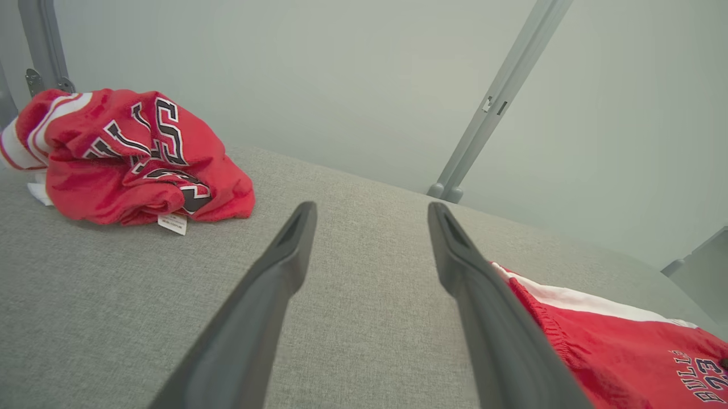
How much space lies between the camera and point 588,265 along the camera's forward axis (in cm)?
43.0

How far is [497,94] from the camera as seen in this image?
1.998ft

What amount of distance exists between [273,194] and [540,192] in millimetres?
744

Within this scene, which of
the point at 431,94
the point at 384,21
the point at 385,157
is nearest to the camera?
the point at 384,21

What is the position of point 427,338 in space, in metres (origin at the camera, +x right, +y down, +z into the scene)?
(0.055, 0.119, 0.233)

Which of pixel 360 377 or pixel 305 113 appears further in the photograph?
pixel 305 113

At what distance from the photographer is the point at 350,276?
258 millimetres

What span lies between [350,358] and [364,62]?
54.2cm

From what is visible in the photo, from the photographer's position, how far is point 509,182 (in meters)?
0.745

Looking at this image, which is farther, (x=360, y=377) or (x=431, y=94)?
(x=431, y=94)

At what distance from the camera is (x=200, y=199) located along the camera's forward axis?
0.238 metres

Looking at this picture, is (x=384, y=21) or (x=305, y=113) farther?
(x=305, y=113)

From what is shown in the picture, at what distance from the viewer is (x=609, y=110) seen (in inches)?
24.49

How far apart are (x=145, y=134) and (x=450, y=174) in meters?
0.649

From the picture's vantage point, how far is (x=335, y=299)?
0.235m

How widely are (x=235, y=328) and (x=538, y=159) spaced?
80.8 cm

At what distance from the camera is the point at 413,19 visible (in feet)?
1.718

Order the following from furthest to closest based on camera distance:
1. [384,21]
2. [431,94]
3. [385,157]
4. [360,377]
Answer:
[385,157]
[431,94]
[384,21]
[360,377]

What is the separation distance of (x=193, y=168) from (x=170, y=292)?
4.38 inches

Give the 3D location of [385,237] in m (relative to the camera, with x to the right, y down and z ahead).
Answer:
(0.026, 0.045, 0.316)

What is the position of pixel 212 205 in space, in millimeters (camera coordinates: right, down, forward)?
(-134, 7, 247)

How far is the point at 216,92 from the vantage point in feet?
1.982

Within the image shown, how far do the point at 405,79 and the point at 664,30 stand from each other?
54.0 centimetres
